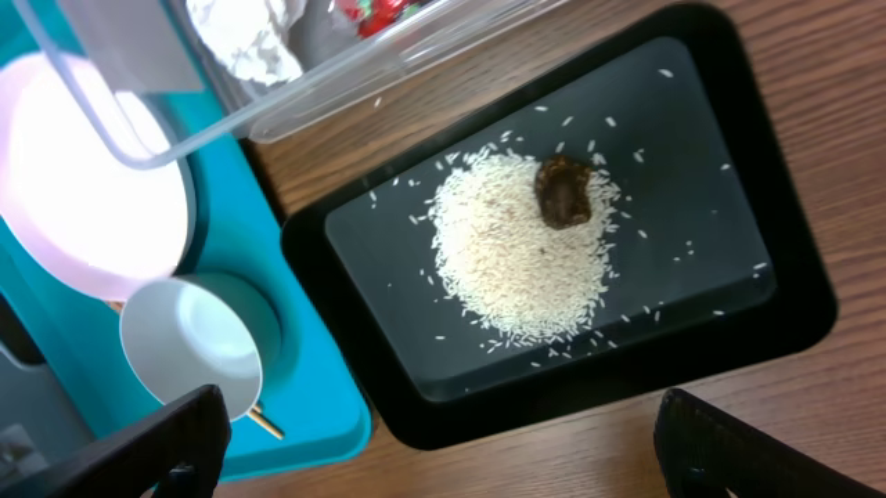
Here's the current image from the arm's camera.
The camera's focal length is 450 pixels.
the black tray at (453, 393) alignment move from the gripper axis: right: 1cm, down: 17cm
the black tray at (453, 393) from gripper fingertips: 25cm
